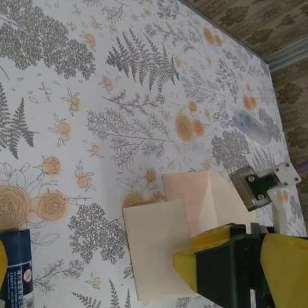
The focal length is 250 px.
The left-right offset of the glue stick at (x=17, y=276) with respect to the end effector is 84 millimeters to the left.
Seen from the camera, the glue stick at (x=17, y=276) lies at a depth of 189 millimeters.
